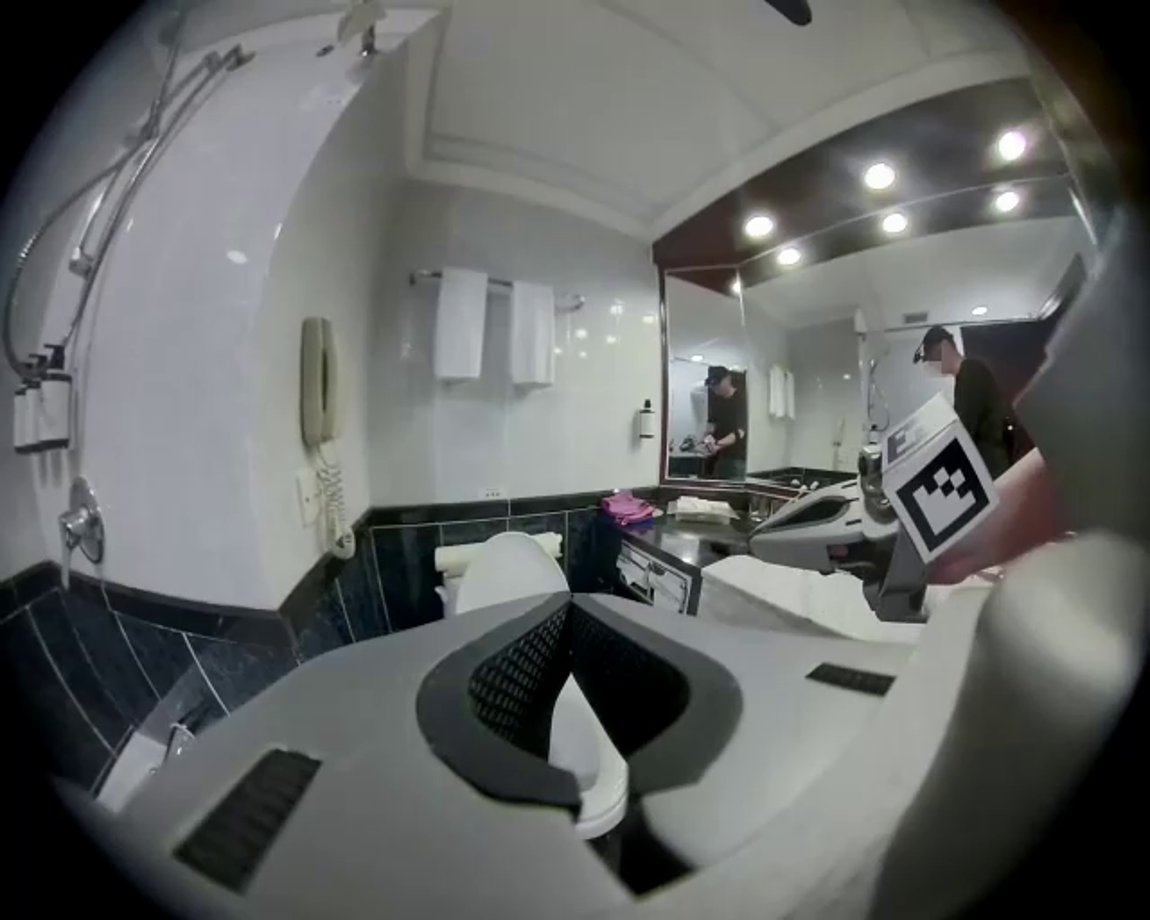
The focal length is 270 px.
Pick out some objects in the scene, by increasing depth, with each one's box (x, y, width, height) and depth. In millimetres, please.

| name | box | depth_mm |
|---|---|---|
| white towel | [433, 268, 54, 113] | 735 |
| white toilet paper roll | [435, 532, 127, 45] | 786 |
| white towel | [510, 280, 45, 106] | 834 |
| metal towel rack | [410, 270, 176, 43] | 976 |
| white towel | [670, 496, 69, 27] | 1034 |
| pink cloth | [602, 491, 52, 34] | 1067 |
| soap dispenser bottle | [640, 399, 16, 39] | 1110 |
| white towel | [769, 365, 16, 52] | 1176 |

